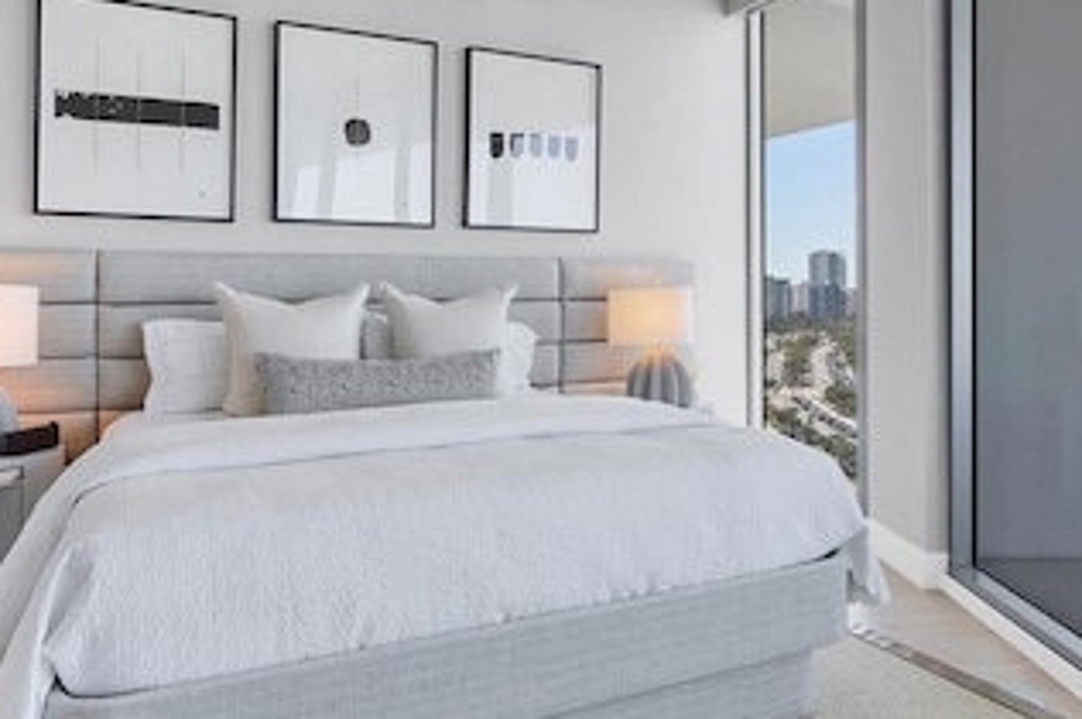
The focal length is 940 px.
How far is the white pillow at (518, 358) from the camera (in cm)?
386.0
